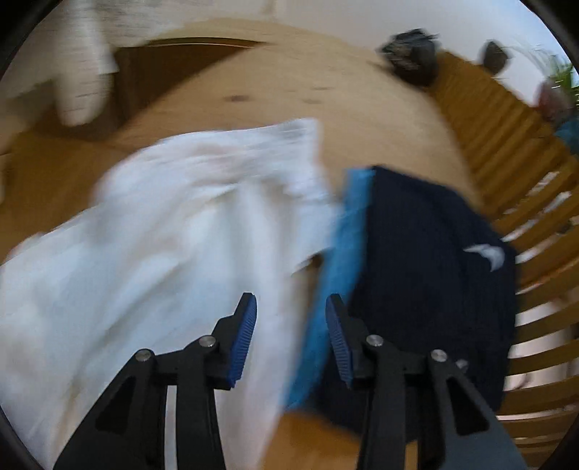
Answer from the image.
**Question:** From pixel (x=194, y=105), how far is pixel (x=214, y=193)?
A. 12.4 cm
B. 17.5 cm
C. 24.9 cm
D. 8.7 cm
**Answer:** C

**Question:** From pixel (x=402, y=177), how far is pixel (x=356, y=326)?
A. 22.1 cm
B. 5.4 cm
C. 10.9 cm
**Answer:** A

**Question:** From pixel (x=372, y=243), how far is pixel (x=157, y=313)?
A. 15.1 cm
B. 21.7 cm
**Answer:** B

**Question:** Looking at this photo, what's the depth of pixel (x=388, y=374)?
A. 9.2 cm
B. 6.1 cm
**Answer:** B

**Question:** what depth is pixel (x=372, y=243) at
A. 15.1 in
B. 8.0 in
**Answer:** B

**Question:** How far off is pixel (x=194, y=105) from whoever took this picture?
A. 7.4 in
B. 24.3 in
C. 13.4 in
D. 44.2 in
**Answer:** C

